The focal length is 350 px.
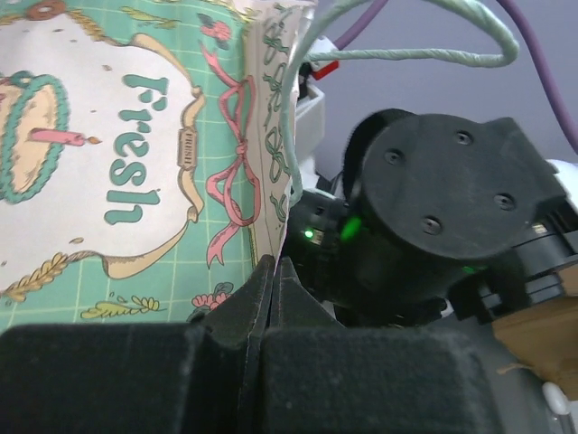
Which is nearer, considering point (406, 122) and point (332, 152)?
point (406, 122)

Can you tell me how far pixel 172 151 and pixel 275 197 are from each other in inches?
2.50

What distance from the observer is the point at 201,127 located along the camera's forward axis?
187mm

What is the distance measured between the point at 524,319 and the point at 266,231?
1.922 feet

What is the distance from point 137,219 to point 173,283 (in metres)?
0.037

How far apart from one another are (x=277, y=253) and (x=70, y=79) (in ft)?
0.468

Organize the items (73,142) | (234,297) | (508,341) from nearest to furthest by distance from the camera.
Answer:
1. (234,297)
2. (73,142)
3. (508,341)

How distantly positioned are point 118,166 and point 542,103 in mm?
546

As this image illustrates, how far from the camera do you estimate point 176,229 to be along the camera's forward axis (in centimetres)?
17.4

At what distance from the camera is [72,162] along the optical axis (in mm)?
170

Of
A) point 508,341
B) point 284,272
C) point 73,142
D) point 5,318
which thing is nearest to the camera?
point 284,272

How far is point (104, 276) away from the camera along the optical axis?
159 mm

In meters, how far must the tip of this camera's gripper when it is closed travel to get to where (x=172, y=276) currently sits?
0.051

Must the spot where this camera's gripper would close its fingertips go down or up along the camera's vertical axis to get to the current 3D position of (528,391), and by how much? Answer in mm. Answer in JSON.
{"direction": "down", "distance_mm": 270}

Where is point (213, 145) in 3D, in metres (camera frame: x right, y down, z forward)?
(-0.041, -0.040, 0.186)

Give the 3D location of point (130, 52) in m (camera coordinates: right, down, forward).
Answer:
(-0.087, -0.091, 0.188)

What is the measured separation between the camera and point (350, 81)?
0.511m

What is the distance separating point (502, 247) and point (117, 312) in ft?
0.498

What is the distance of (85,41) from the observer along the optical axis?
0.185 meters

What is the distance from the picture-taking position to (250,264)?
166 millimetres

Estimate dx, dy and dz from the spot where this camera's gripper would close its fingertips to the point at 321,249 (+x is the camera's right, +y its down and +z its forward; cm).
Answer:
(2.2, -0.4, 3.3)

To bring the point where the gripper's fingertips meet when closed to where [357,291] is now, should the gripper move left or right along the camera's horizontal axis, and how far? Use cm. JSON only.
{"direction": "right", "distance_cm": 3.9}

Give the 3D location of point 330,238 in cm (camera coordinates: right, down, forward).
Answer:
(2.0, 0.9, 18.4)

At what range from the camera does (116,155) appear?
175 mm

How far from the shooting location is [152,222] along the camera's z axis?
0.173 metres

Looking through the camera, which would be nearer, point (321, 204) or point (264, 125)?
point (264, 125)

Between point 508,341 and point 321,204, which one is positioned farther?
point 508,341
